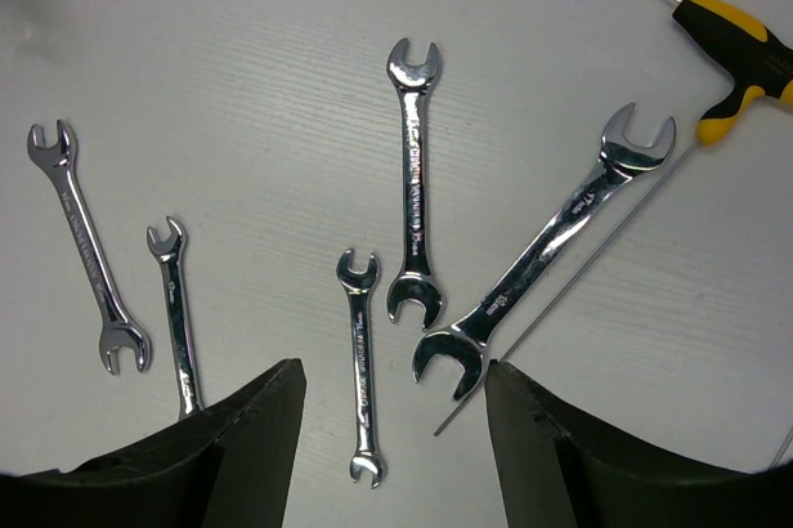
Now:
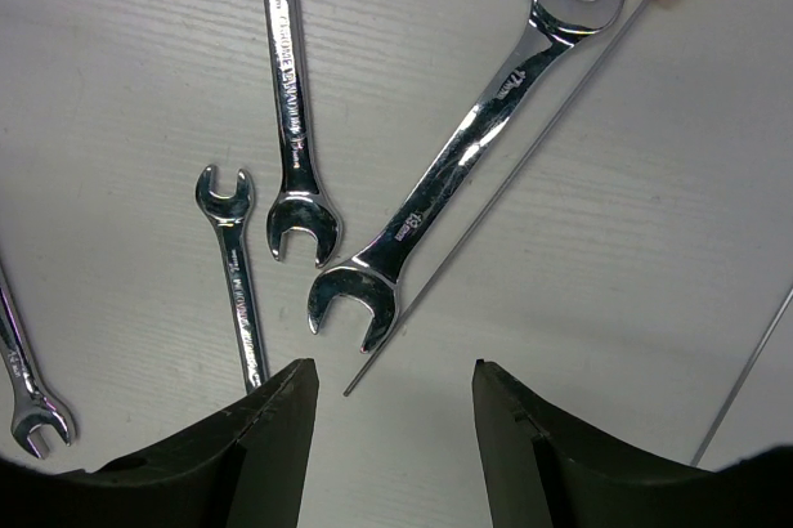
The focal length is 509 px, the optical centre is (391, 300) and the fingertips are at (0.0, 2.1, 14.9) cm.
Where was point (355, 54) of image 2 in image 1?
[466, 176]
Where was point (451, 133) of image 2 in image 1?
[535, 236]
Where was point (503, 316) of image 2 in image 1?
[569, 381]
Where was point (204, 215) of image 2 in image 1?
[340, 285]
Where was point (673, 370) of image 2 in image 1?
[716, 441]
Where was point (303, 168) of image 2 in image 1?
[419, 255]
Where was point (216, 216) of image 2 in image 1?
[350, 286]
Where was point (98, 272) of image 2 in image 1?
[255, 320]
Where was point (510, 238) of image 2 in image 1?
[577, 320]
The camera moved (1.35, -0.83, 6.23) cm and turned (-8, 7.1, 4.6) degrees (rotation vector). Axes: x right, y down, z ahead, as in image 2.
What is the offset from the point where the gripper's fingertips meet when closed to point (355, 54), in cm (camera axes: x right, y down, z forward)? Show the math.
In image 1: (466, 176)
Lens distortion: small
With the camera's turn undone = (466, 176) rotated by (8, -7.1, -4.6) degrees = (391, 96)
Shift in y = 96 - 54 = 42 px
Pixels from centre = 96 - 300 = -204 px
Depth = (focal length * move down - pixels from centre * move ahead) / shift = (509 * (-0.83) - (-204) * 6.23) / 42 = (-422.47 - (-1270.92)) / 42 = 848.45 / 42 = 20.2 cm
Right of the camera = (x - centre x) * depth / focal length = (355 - 391) * 20.2 / 509 = -1.4 cm
Down from the camera = (y - centre y) * depth / focal length = (54 - 300) * 20.2 / 509 = -9.8 cm
Offset = (right, down, depth) - fingertips = (-1.4, -9.8, 20.2) - (0.0, 2.1, 14.9) = (-1.4, -11.9, 5.3) cm
Is that point where the fingertips would close? no
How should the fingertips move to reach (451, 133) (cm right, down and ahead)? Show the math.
In image 1: (535, 236)
Lens distortion: small
With the camera's turn undone = (535, 236) rotated by (8, -7.1, -4.6) degrees = (464, 156)
Shift in y = 156 - 133 = 23 px
Pixels from centre = 156 - 300 = -144 px
Depth = (focal length * move down - pixels from centre * move ahead) / shift = (509 * (-0.83) - (-144) * 6.23) / 23 = (-422.47 - (-897.12)) / 23 = 474.65 / 23 = 20.6 cm
Right of the camera = (x - centre x) * depth / focal length = (451 - 391) * 20.6 / 509 = 2.4 cm
Down from the camera = (y - centre y) * depth / focal length = (133 - 300) * 20.6 / 509 = -6.8 cm
Offset = (right, down, depth) - fingertips = (2.4, -6.8, 20.6) - (0.0, 2.1, 14.9) = (2.4, -8.9, 5.7) cm
Is that point where the fingertips would close? no
